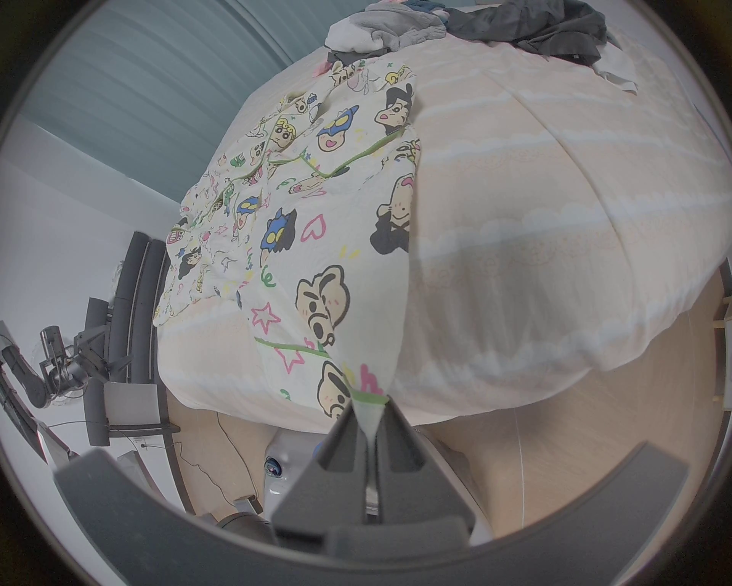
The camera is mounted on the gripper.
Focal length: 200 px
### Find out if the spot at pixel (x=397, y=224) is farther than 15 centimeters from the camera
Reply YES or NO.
NO

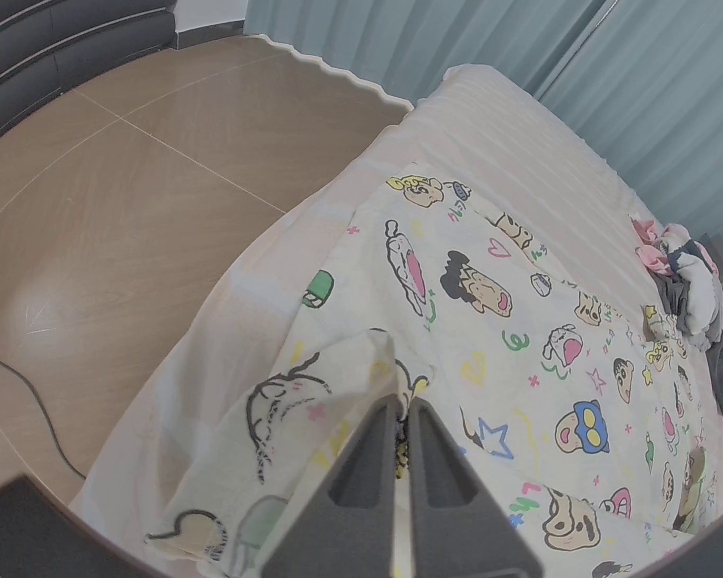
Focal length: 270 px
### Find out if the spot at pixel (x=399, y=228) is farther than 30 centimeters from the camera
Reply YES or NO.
NO

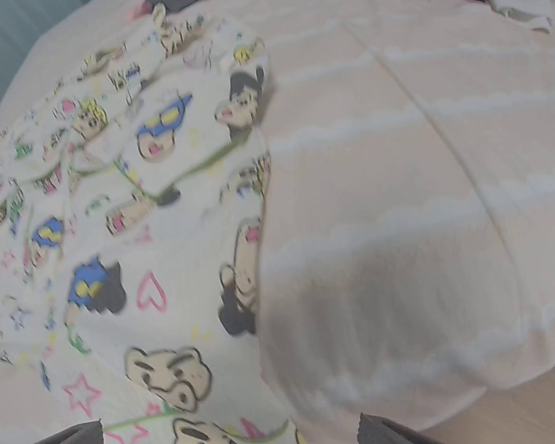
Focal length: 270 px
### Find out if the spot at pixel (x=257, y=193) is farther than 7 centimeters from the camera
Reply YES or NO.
YES

